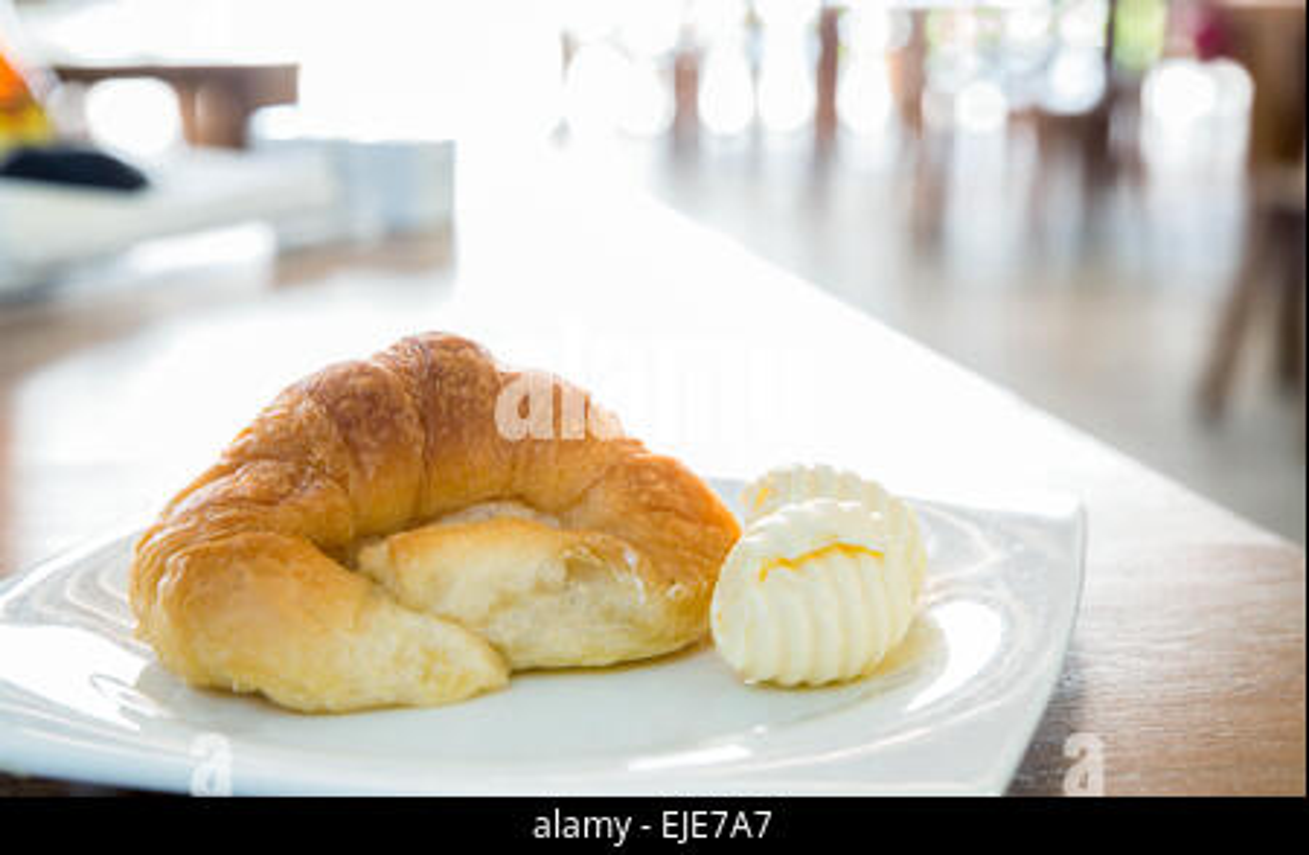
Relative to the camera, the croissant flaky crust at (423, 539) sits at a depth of 0.465 m.
